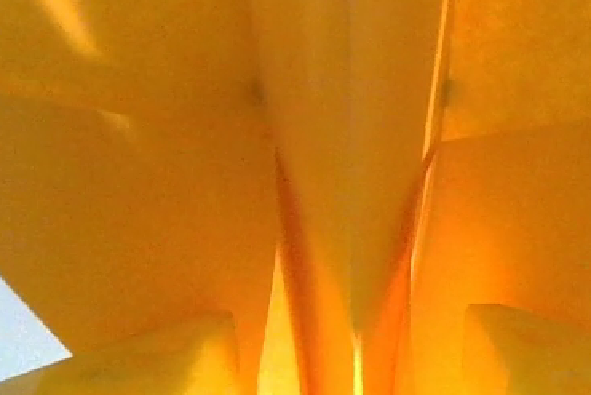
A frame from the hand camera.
- How far are you from the plane at pixel (350, 37)? Measure from the fingertips. In centimeters, please.
- From the fingertips, the distance to the plane at pixel (350, 37) comes to 4.5 centimetres.
